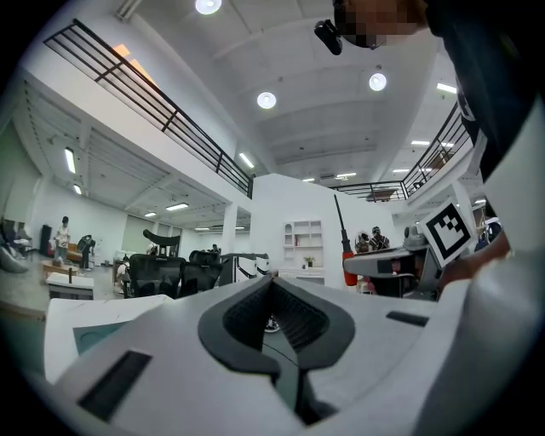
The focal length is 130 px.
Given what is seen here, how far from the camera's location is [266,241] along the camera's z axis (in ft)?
11.560

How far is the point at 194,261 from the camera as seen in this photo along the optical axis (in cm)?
124.5

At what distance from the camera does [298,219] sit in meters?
3.327

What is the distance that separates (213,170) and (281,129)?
3494 mm

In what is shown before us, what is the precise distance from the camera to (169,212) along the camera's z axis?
4.604 meters

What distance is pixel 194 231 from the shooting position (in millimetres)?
6294

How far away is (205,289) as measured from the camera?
4.600 feet

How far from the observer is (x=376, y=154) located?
4.763m

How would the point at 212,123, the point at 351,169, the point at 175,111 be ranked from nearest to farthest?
the point at 175,111 → the point at 212,123 → the point at 351,169

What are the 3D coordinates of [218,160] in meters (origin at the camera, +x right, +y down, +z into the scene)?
(-1.331, -1.417, 2.988)

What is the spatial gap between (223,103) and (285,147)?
328.3cm

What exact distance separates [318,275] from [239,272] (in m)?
1.654

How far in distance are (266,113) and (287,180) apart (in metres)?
2.650

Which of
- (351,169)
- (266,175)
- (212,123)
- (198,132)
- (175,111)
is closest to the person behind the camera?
(175,111)

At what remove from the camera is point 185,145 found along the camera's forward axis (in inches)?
84.98

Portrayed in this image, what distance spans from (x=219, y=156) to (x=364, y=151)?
241.39 inches

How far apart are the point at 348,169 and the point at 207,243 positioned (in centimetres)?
849.0

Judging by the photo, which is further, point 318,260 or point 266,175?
point 266,175

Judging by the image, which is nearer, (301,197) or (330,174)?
(301,197)

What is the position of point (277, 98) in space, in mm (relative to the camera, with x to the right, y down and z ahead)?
(205, -3806, 3281)

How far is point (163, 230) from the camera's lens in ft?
17.791

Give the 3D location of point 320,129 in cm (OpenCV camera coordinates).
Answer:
(194.3, -341.1, 427.7)
